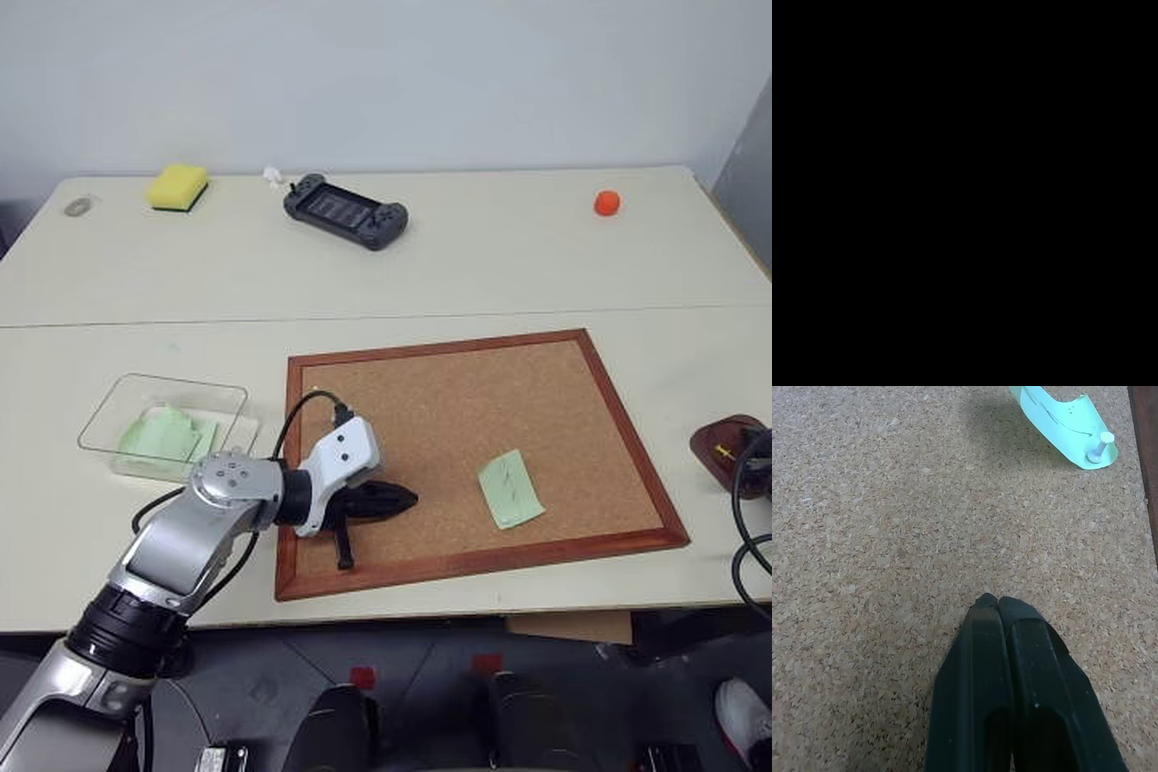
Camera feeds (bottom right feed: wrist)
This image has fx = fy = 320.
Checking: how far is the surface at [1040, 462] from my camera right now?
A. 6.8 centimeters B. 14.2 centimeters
B. 14.2 centimeters
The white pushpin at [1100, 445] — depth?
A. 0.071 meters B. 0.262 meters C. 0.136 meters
C. 0.136 meters
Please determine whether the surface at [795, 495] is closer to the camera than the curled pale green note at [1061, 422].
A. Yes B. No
A. Yes
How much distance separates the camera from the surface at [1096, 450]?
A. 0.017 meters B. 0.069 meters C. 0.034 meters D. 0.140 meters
D. 0.140 meters
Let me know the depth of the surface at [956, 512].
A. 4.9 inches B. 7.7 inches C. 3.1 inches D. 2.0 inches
A. 4.9 inches
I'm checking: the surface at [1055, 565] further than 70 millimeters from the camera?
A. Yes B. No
A. Yes
